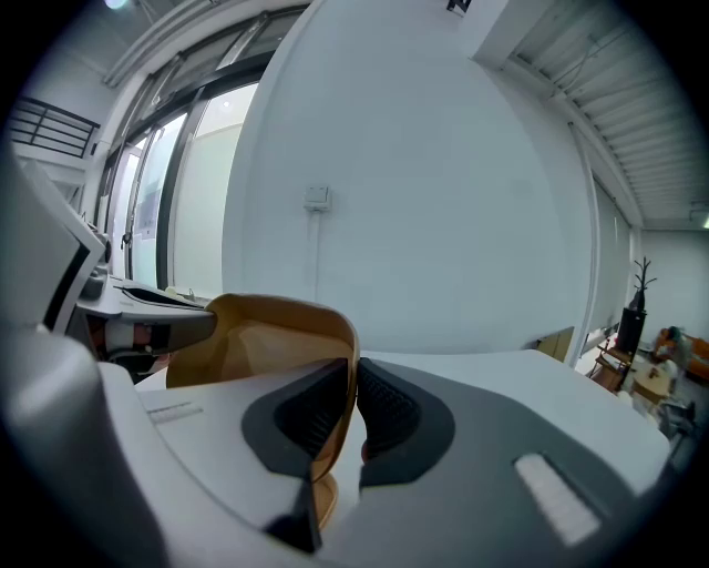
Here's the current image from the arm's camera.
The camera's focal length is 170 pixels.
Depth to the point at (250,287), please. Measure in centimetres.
57.8
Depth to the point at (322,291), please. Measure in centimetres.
57.8
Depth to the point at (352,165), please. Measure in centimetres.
52.9
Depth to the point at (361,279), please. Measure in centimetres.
57.0
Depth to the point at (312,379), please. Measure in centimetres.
7.7
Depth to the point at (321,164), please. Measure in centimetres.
52.8
